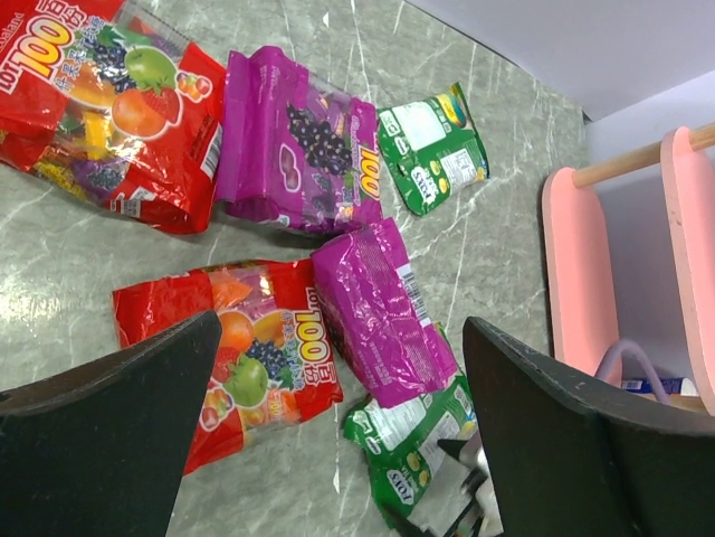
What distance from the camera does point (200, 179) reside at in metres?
0.330

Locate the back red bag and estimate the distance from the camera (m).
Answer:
[106,107], 0.292 m

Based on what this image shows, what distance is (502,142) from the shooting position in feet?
2.210

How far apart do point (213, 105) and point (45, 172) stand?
0.128 meters

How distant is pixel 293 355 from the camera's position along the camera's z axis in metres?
0.351

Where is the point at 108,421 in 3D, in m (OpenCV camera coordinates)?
(-0.049, 0.029, 0.085)

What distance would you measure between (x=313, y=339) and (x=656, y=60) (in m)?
0.766

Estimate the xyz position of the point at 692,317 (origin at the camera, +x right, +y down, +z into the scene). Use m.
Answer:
(0.395, 0.054, 0.508)

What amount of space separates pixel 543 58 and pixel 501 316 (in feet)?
1.504

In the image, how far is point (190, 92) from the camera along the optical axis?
0.327 m

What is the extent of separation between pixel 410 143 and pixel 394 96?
0.074 m

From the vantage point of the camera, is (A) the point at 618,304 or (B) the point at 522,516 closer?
(B) the point at 522,516

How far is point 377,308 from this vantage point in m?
0.317

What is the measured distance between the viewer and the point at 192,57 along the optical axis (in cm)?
33.6

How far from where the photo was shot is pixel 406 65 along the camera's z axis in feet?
1.872

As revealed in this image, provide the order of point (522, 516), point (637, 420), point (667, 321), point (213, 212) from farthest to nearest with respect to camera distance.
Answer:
point (667, 321)
point (213, 212)
point (522, 516)
point (637, 420)

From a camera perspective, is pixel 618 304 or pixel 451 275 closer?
pixel 451 275

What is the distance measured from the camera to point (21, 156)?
28.7 cm
